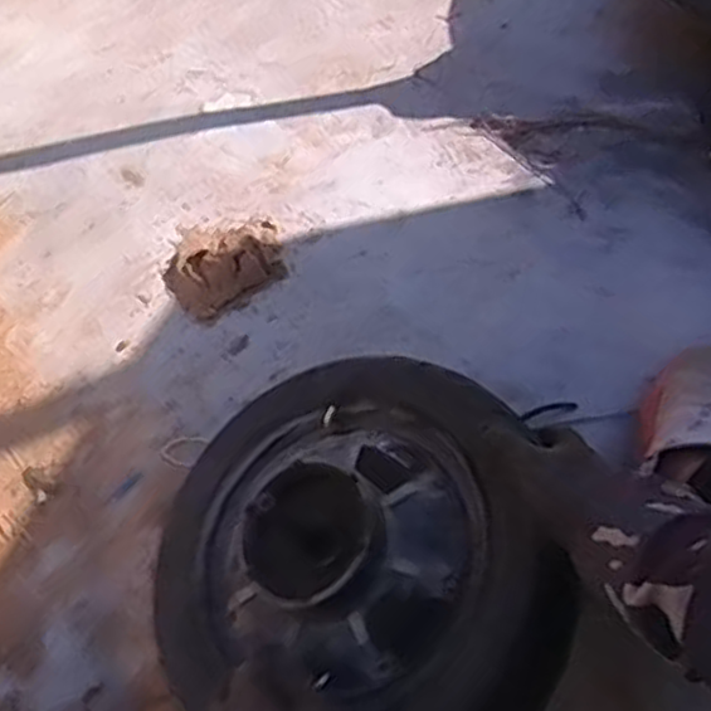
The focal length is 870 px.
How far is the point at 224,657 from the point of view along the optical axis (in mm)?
735

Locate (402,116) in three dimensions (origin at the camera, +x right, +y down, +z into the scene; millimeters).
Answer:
(59, -319, 1151)

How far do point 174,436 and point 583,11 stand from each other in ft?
2.84

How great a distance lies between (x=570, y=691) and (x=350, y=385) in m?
0.33

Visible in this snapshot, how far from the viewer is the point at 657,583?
55.3 centimetres

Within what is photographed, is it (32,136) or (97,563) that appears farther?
(32,136)

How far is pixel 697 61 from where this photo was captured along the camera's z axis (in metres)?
1.29

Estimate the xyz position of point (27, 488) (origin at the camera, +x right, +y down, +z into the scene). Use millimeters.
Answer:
(-341, 138, 878)

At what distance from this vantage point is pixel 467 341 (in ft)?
3.17

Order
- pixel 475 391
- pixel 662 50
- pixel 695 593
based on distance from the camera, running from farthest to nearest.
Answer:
pixel 662 50, pixel 475 391, pixel 695 593

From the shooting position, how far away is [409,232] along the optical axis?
3.413ft

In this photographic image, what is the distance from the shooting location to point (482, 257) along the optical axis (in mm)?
1028

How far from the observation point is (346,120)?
1.13 m

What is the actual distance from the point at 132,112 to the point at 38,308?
0.31 metres

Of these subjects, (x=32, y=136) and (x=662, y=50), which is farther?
(x=662, y=50)

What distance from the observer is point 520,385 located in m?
0.95

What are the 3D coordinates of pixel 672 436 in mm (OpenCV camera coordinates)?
(273, 67, 833)

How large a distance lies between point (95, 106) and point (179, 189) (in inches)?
7.44

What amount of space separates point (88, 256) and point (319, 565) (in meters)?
0.49

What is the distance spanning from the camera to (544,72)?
1.20 m

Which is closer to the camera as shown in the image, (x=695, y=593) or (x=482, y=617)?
(x=695, y=593)

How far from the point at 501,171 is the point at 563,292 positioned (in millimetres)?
191

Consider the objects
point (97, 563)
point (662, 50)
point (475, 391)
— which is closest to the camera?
point (475, 391)
